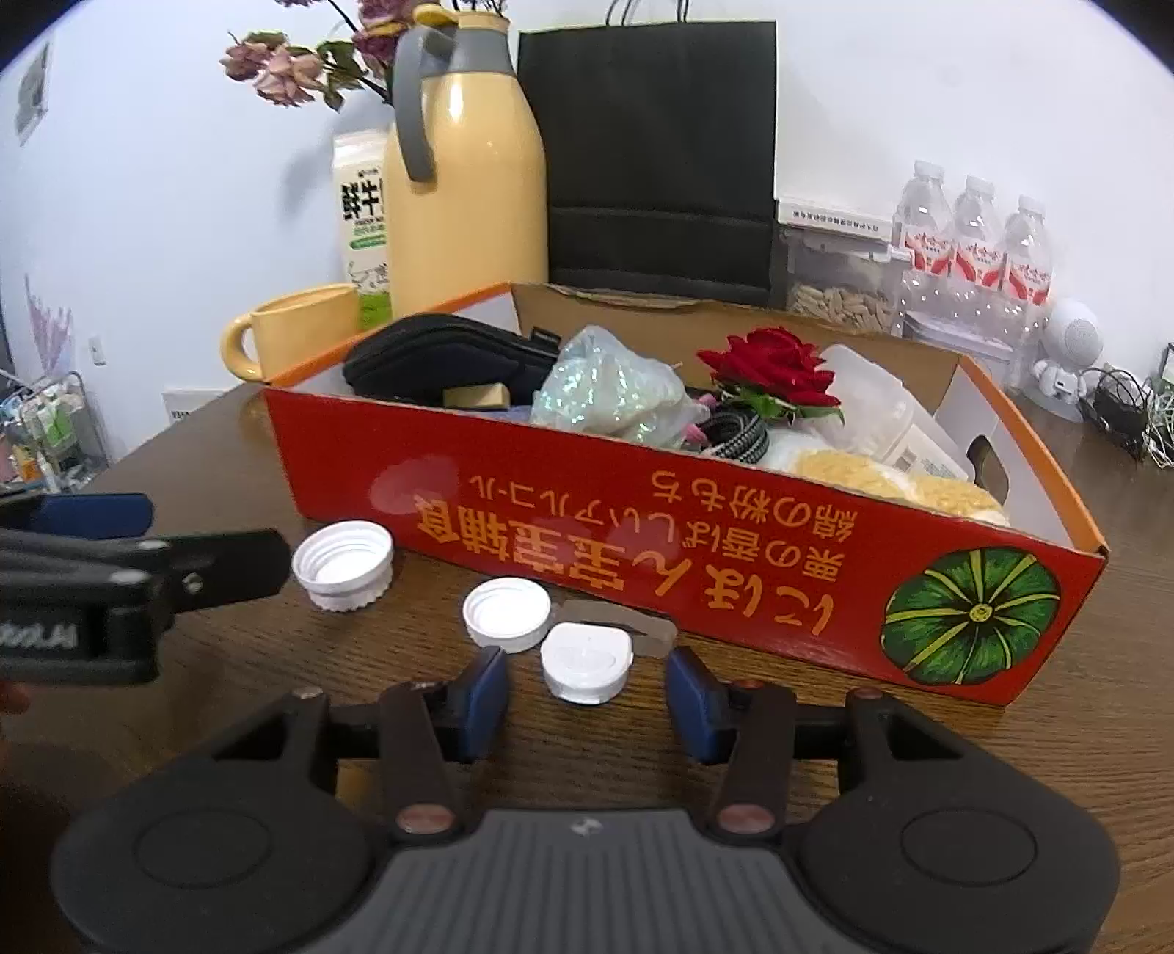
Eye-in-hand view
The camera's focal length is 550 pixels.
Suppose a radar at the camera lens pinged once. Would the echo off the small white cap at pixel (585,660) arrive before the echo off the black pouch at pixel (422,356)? yes
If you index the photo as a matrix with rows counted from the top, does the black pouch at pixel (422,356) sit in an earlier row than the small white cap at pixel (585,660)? yes
